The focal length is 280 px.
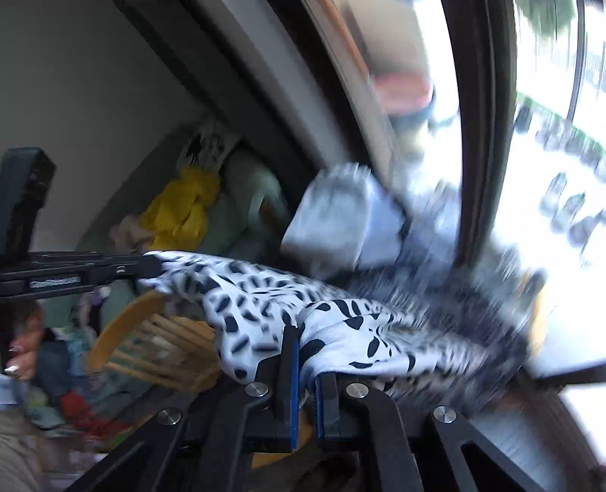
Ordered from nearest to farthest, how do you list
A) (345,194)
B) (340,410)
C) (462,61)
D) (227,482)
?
(227,482)
(340,410)
(462,61)
(345,194)

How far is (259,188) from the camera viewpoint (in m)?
1.037

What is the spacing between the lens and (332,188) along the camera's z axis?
100.6cm

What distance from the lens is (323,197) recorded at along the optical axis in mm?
1000

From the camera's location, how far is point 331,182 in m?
1.013

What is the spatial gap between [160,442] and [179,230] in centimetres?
128.3

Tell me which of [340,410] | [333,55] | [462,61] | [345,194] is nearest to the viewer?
[340,410]

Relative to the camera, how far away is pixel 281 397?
65 mm

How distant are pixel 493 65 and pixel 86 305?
206.2 centimetres

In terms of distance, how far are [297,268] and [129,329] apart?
64.7 cm

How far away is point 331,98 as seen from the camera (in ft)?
2.860

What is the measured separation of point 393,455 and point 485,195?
81.1cm

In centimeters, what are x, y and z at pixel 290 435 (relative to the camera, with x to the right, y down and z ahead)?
(-0.4, 3.9, 5.5)

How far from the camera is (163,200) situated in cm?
122.0

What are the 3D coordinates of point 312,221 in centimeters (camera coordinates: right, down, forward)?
(2.4, -13.7, 96.4)

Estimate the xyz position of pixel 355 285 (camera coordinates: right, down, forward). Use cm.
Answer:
(17.3, 8.5, 97.0)

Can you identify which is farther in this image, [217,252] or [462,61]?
[217,252]

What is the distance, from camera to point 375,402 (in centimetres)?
6.1

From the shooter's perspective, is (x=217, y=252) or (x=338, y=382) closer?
(x=338, y=382)

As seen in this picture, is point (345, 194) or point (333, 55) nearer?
point (333, 55)

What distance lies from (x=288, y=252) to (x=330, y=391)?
0.945 metres

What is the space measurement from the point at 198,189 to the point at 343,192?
2.072 ft

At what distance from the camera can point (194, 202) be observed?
3.840 ft
